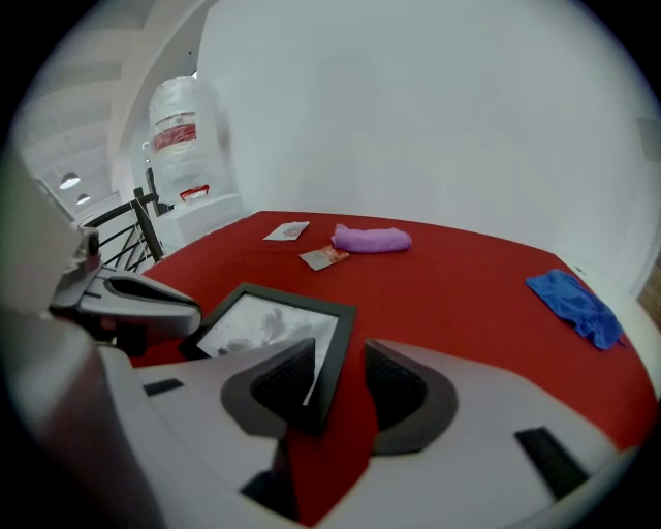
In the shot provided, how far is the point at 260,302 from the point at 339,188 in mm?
421

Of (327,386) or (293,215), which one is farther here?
(293,215)

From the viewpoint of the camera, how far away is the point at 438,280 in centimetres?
20.4

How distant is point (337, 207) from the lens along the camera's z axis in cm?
49.8

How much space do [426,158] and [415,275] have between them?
1.139ft

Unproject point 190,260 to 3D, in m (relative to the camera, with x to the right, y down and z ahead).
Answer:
(-0.321, -0.005, 0.277)

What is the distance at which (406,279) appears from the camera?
0.211m

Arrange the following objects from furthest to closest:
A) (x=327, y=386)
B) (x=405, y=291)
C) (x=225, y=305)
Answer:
1. (x=405, y=291)
2. (x=225, y=305)
3. (x=327, y=386)

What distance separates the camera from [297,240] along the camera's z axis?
335 mm

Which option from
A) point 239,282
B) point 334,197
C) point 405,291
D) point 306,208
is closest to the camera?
point 405,291

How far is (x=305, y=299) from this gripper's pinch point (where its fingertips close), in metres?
0.071

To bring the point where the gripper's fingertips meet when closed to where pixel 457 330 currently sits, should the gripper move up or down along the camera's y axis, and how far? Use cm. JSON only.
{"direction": "down", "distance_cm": 1.9}

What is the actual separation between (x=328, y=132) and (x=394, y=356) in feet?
1.771

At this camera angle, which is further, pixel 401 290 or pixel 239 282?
pixel 239 282

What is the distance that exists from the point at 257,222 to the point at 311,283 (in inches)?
14.82

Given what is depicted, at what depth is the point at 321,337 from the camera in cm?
13.7

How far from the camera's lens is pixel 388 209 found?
44.6cm

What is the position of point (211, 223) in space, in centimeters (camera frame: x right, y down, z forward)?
(-42.4, -13.7, 45.0)

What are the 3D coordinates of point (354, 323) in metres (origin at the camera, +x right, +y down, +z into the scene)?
(0.021, 0.062, 0.153)

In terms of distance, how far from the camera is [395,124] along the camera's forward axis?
318 millimetres

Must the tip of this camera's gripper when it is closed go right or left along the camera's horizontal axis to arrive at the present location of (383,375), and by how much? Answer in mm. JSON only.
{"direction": "right", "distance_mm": 38}

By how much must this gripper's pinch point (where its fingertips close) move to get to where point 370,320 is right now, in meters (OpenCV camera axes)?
(0.045, 0.007, 0.050)

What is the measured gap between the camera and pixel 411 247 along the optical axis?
0.960 ft

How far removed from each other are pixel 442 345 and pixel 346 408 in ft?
0.345

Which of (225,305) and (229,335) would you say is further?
(225,305)

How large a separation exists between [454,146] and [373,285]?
0.439 metres

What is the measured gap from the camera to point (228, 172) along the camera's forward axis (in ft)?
1.754
